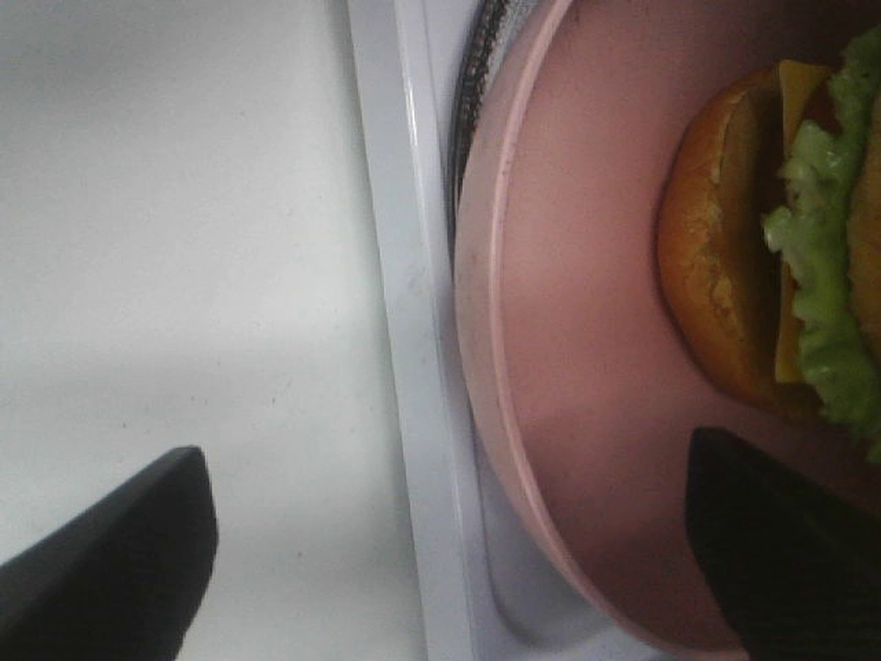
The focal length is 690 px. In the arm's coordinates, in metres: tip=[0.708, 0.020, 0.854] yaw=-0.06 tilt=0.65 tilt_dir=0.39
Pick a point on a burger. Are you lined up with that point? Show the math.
Burger: pixel (756, 282)
Where the gripper would land if it went straight down: (251, 390)
Gap right in the picture ~ 0.106 m
Gap up in the picture ~ 0.032 m
Picture right, in the arm's axes = (cos(yaw), sin(yaw)) = (cos(-0.06), sin(-0.06)) = (0.998, -0.060)
Picture up, in the arm's axes = (-sin(yaw), cos(yaw)) = (0.060, 0.998)
Move = gap right * picture right + gap up * picture up = 0.106 * (0.998, -0.060) + 0.032 * (0.060, 0.998) = (0.108, 0.026) m
Goal = tip + move = (0.708, 0.020) + (0.108, 0.026) = (0.816, 0.046) m
Distance to move = sqrt(0.108**2 + 0.026**2) = 0.111 m
Lined up (within 0.02 m)? 0.111 >= 0.02, so no
